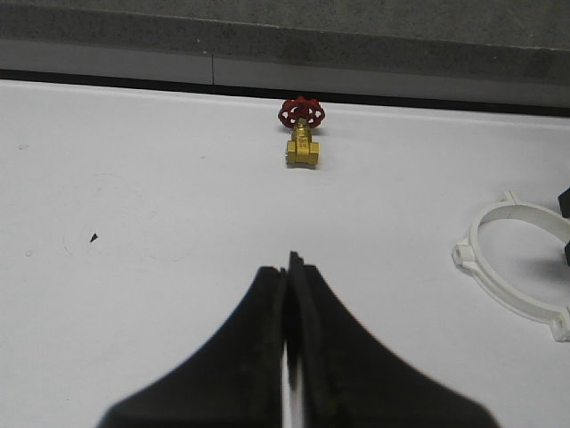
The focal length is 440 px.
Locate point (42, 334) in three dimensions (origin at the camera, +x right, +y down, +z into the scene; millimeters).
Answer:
(-180, 104, 326)

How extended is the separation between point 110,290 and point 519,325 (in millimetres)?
336

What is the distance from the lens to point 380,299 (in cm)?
37.0

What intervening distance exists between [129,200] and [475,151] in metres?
0.39

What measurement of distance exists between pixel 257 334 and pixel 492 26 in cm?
54.7

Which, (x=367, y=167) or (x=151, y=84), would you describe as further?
(x=151, y=84)

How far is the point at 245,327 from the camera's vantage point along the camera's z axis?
87 mm

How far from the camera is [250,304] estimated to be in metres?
0.10

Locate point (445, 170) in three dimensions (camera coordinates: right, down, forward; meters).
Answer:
(0.178, -0.026, 0.487)

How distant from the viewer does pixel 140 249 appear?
383 mm

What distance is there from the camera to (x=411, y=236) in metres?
0.42

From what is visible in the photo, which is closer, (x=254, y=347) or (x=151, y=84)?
(x=254, y=347)

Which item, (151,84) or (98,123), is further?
(151,84)

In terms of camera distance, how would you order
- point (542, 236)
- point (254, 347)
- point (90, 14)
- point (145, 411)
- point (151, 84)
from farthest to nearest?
point (151, 84)
point (90, 14)
point (542, 236)
point (254, 347)
point (145, 411)

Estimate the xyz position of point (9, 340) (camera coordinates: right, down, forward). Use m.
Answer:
(-0.202, 0.106, 0.321)

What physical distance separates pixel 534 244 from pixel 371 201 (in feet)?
0.52

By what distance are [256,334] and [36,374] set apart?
0.971 ft

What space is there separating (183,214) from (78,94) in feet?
0.76

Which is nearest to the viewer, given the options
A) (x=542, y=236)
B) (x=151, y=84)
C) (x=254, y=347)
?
(x=254, y=347)

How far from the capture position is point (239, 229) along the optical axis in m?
0.41

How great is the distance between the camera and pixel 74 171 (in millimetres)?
440

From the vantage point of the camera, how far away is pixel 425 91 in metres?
0.55

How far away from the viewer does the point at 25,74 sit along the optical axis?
1.761 ft
